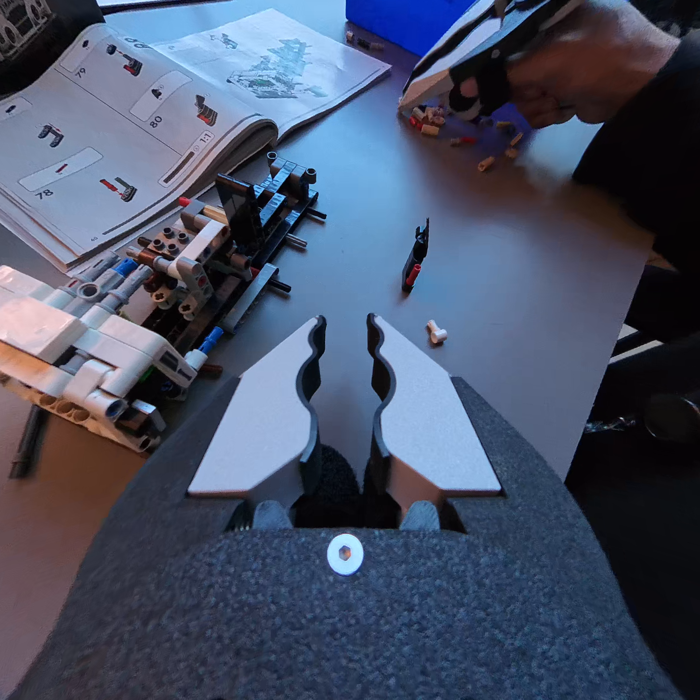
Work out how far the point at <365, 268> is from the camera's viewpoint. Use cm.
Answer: 21.3 centimeters
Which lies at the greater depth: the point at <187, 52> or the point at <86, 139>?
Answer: the point at <187, 52>
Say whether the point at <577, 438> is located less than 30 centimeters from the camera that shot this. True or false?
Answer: true
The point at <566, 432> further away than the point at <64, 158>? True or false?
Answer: false
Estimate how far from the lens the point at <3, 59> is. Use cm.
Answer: 23.0 centimeters
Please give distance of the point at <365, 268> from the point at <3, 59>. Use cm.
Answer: 32.9 centimeters
